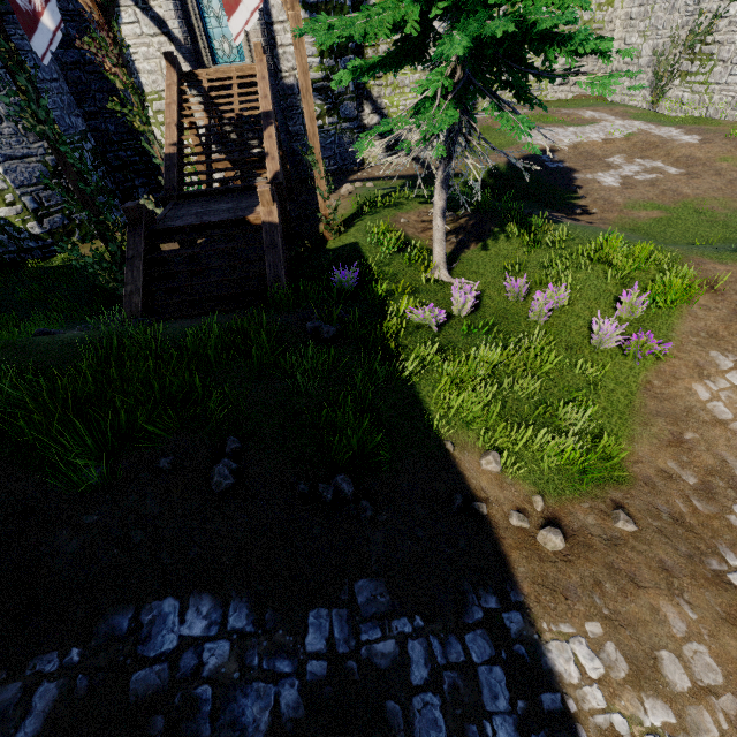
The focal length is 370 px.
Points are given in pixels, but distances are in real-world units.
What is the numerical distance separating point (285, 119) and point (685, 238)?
53.1ft

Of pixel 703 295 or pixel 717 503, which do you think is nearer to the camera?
pixel 717 503

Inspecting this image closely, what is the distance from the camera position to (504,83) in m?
7.72

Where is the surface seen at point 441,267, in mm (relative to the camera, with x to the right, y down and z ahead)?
(1817, -2504, 9156)

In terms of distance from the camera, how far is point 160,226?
8.62m

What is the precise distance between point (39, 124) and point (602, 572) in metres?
12.9

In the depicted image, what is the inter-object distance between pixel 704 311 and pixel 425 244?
6.62m

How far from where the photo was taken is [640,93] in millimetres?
24594

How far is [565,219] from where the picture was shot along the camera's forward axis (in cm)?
1224

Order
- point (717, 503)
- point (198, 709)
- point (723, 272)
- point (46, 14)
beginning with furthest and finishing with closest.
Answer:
point (723, 272) > point (46, 14) > point (717, 503) > point (198, 709)

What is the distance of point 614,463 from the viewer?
5.59 m

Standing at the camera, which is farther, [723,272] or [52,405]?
[723,272]

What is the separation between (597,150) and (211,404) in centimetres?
2210

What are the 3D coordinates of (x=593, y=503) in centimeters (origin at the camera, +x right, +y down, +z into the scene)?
(306, 184, 502)

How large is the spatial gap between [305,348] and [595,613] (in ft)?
15.7

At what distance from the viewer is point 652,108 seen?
23.8m

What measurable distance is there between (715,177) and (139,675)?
71.5ft

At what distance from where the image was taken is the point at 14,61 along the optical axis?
7.32m

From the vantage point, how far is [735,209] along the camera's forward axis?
1279cm

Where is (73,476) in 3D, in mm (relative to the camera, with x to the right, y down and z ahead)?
(-2856, 1041, 3562)

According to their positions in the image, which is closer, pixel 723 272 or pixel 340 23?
pixel 340 23

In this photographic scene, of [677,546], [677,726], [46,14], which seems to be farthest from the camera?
[46,14]

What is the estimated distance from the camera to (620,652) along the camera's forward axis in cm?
368
